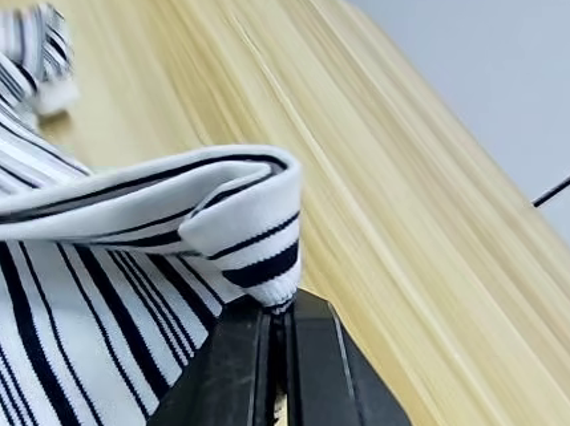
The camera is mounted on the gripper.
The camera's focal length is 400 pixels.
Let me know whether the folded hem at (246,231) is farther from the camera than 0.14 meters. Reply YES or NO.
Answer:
NO
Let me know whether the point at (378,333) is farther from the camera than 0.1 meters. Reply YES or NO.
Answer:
YES
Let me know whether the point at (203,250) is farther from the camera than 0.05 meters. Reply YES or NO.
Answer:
YES
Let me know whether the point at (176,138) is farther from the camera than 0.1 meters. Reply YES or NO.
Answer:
YES
